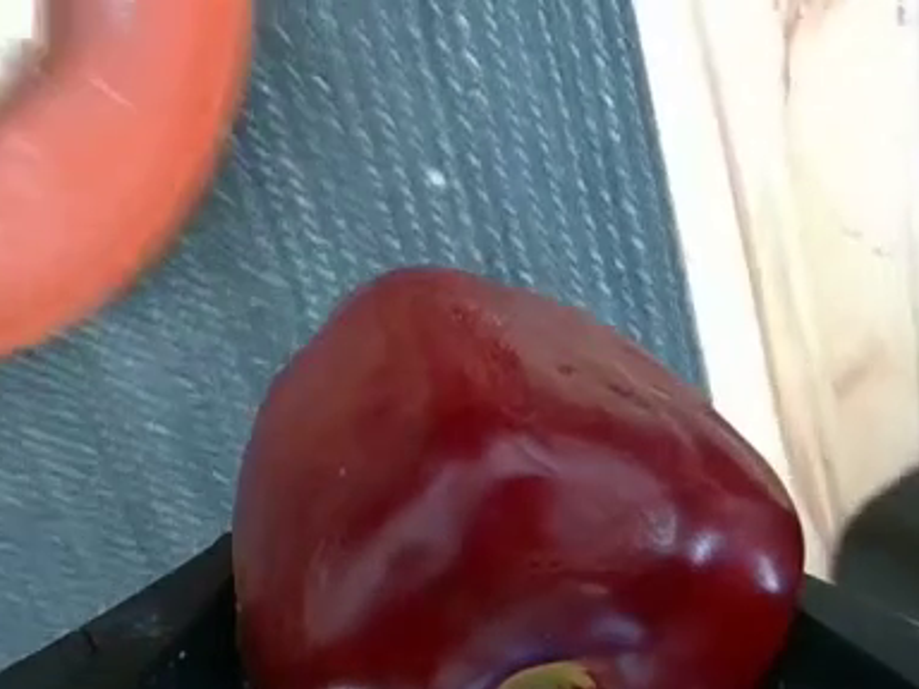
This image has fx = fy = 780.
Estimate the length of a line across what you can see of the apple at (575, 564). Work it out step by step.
True span ≈ 5.8 cm
Endpoints: (235, 564), (800, 564)
Apparent span = 800 − 235 = 565 px
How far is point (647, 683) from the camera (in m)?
0.076
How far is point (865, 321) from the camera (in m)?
0.246
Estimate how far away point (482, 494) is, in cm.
7.2
